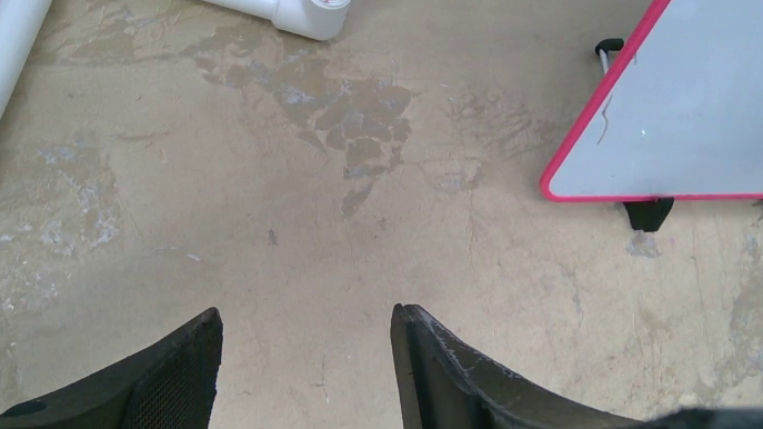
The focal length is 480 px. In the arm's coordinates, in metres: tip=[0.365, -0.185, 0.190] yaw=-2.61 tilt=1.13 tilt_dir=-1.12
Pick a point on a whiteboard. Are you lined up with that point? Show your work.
Whiteboard: pixel (688, 130)
Spot straight below the gripper: (277, 342)
Gap right in the picture: about 0.262 m
Gap up in the picture: about 0.137 m
Picture right, in the arm's axes = (cos(yaw), sin(yaw)) = (cos(-2.61), sin(-2.61)) = (-0.862, -0.507)
Picture up, in the arm's axes = (-sin(yaw), cos(yaw)) = (0.507, -0.862)
Move = gap right * picture right + gap up * picture up = 0.262 * (-0.862, -0.507) + 0.137 * (0.507, -0.862) = (-0.156, -0.251) m
New position = tip + move = (0.365, -0.185) + (-0.156, -0.251) = (0.209, -0.436) m
Distance to move = sqrt((-0.156)^2 + (-0.251)^2) = 0.296 m
Lined up (within 0.02 m)? 0.296 >= 0.02, so no
